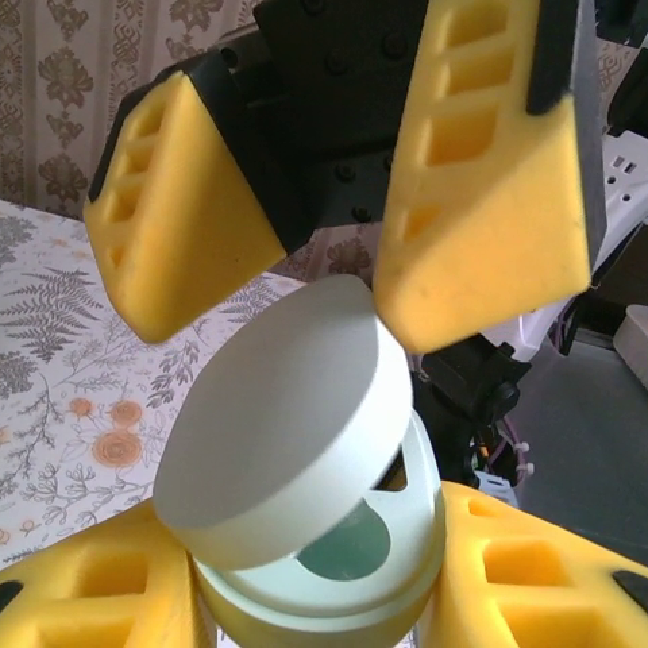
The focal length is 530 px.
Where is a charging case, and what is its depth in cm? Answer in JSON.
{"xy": [296, 417], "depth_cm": 7.2}
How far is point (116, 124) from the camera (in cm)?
13.7
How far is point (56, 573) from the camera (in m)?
0.068
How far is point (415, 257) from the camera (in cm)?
7.4
